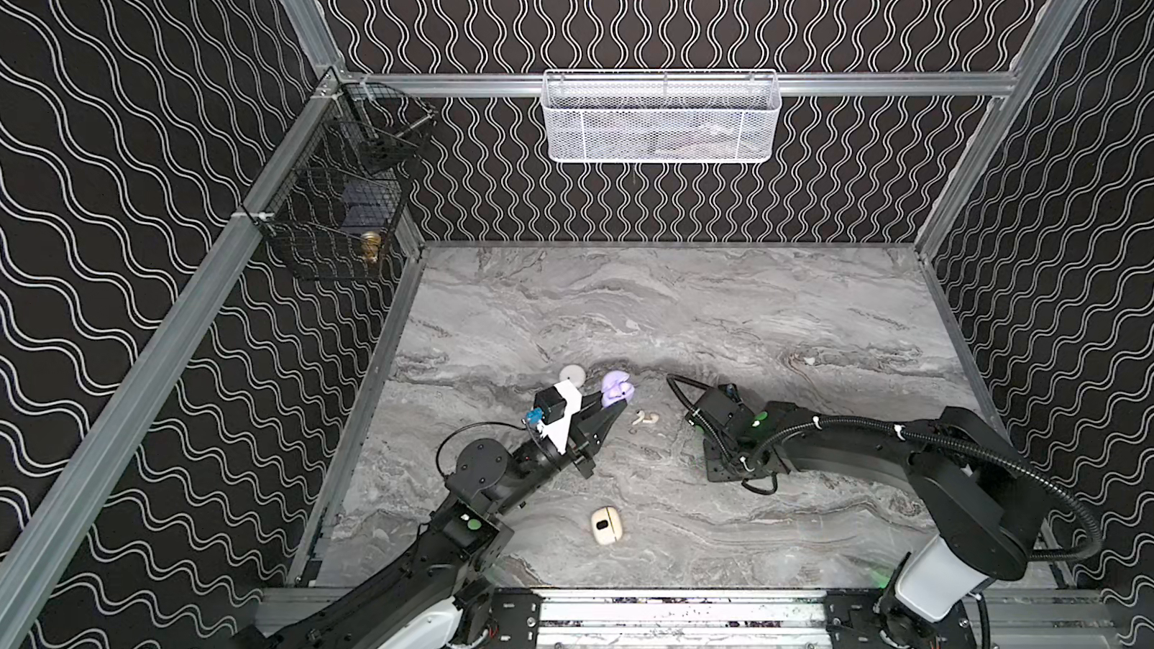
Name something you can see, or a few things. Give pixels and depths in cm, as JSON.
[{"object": "small brass object", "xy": [369, 239], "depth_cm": 83.2}, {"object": "white wire mesh basket", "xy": [642, 117], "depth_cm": 103.9}, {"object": "black wire basket", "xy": [340, 190], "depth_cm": 94.6}, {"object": "aluminium base rail", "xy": [577, 625], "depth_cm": 77.0}]
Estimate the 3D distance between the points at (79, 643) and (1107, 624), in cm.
124.6
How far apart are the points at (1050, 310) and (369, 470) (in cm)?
114.7
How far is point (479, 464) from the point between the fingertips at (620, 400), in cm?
20.6
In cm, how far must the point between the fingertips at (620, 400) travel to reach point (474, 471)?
21.3
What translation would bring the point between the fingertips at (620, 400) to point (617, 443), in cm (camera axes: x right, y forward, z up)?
-1.4, 20.8, -11.2
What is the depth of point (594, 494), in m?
0.874
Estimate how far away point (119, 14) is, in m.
0.549
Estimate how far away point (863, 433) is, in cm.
55.3
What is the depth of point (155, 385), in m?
0.566
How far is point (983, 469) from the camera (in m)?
0.505
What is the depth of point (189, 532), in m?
0.649
